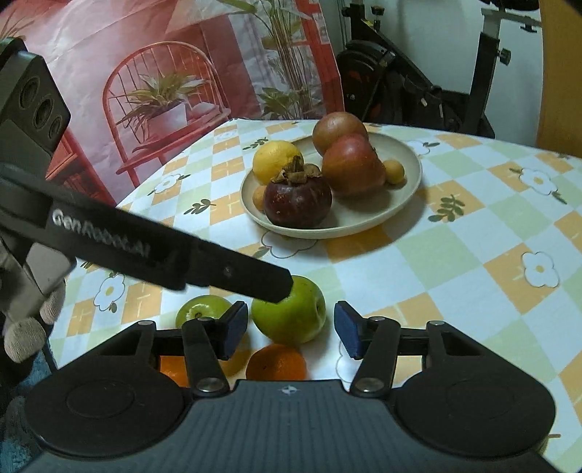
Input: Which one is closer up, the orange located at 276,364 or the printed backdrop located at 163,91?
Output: the orange
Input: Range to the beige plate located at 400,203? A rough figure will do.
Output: about 21 cm
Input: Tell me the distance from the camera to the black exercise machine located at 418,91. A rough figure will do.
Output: about 64 cm
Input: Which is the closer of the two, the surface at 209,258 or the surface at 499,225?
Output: the surface at 209,258
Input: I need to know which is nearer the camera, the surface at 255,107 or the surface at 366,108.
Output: the surface at 255,107
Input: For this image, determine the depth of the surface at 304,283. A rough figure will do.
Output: about 15 cm
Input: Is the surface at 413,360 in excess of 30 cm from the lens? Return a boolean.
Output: false
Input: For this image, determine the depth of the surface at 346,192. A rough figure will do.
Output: about 24 cm
